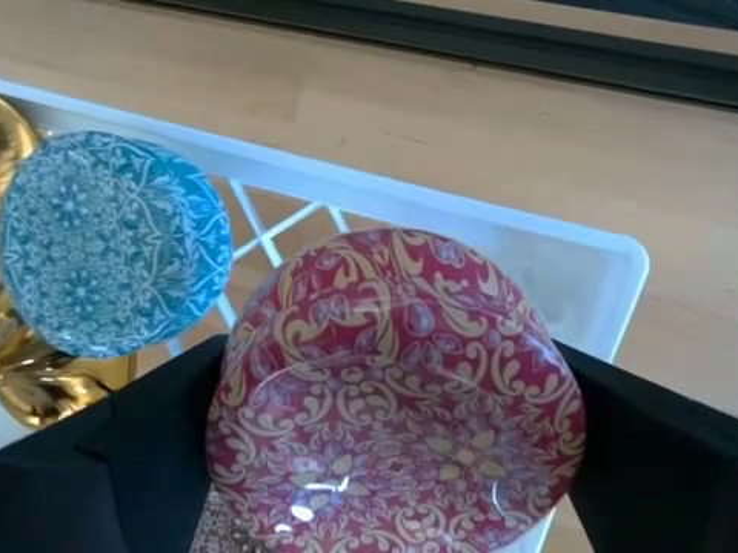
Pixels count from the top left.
What left/right and up/down correction puts the blue patterned bowl at column 114, row 245 dead ahead of the jaws? Tell me briefly.
Answer:
That's 69 mm left and 18 mm up.
Along the approach axis, how far is the blue patterned bowl at column 114, row 245 ahead of the jaws? Tell me briefly.
Answer:
28 mm from the fingertips.
What's the distance between the gripper's fingertips and the red patterned bowl at column 397, row 383? Tell me briefly.
Answer:
I'd put it at 28 mm.
